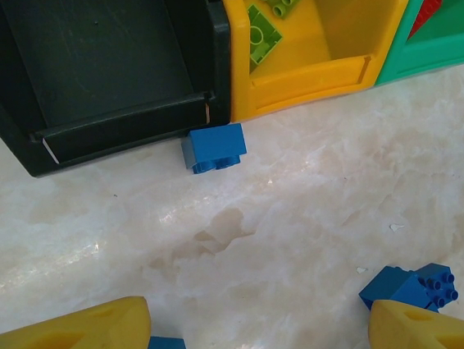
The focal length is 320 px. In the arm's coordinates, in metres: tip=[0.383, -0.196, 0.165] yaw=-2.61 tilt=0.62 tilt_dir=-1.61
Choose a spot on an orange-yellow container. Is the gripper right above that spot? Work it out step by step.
Orange-yellow container: pixel (311, 71)
Going straight down, the gripper lands at: (184, 254)
Offset right in the picture: about 0.074 m
Offset up in the picture: about 0.125 m
Picture right, in the arm's axes = (cos(yaw), sin(yaw)) = (cos(-2.61), sin(-2.61)) = (-0.862, -0.507)
Picture up, in the arm's axes = (-sin(yaw), cos(yaw)) = (0.507, -0.862)
Move = offset right * picture right + offset up * picture up = 0.074 * (-0.862, -0.507) + 0.125 * (0.507, -0.862) = (0.000, -0.145) m
Goal = tip + move = (0.383, -0.196) + (0.000, -0.145) = (0.383, -0.341) m
Length of the move = sqrt(0.000^2 + (-0.145)^2) = 0.145 m
Lined up (within 0.02 m)? 0.145 >= 0.02, so no
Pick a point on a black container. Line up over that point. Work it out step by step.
Black container: pixel (116, 80)
Going straight down, the gripper lands at: (184, 254)
Offset right in the picture: about -0.050 m
Offset up in the picture: about 0.119 m
Picture right, in the arm's axes = (cos(yaw), sin(yaw)) = (cos(-2.61), sin(-2.61)) = (-0.862, -0.507)
Picture up, in the arm's axes = (-sin(yaw), cos(yaw)) = (0.507, -0.862)
Move = offset right * picture right + offset up * picture up = -0.050 * (-0.862, -0.507) + 0.119 * (0.507, -0.862) = (0.103, -0.077) m
Goal = tip + move = (0.383, -0.196) + (0.103, -0.077) = (0.486, -0.273) m
Length of the move = sqrt(0.103^2 + (-0.077)^2) = 0.129 m
Lined up before the move (within 0.02 m)? 0.129 >= 0.02, so no
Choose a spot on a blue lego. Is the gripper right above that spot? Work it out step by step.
Blue lego: pixel (212, 149)
Going straight down, the gripper lands at: (184, 254)
Offset right in the picture: about 0.007 m
Offset up in the picture: about 0.068 m
Picture right, in the arm's axes = (cos(yaw), sin(yaw)) = (cos(-2.61), sin(-2.61)) = (-0.862, -0.507)
Picture up, in the arm's axes = (-sin(yaw), cos(yaw)) = (0.507, -0.862)
Move = offset right * picture right + offset up * picture up = 0.007 * (-0.862, -0.507) + 0.068 * (0.507, -0.862) = (0.028, -0.062) m
Goal = tip + move = (0.383, -0.196) + (0.028, -0.062) = (0.411, -0.258) m
Length of the move = sqrt(0.028^2 + (-0.062)^2) = 0.068 m
Lined up (within 0.02 m)? 0.068 >= 0.02, so no
